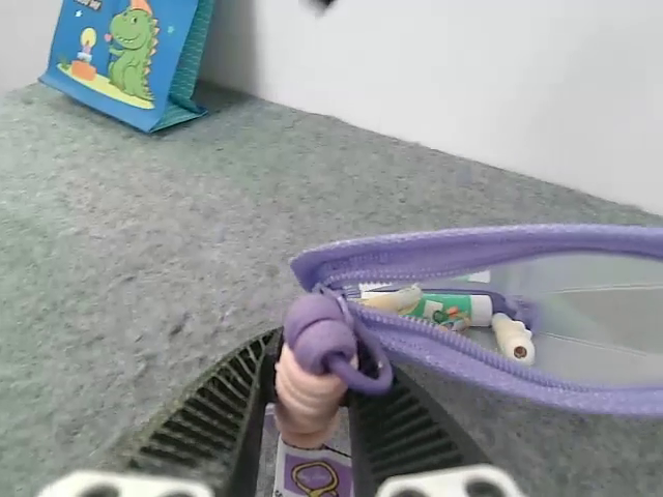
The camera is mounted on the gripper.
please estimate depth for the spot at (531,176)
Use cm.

46.6 centimetres

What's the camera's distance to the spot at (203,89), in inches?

23.9 inches

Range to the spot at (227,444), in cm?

8.6 centimetres

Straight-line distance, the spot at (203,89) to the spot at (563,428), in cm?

55.1 centimetres

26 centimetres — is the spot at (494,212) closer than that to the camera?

Nope

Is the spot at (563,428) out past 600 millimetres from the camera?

Nope

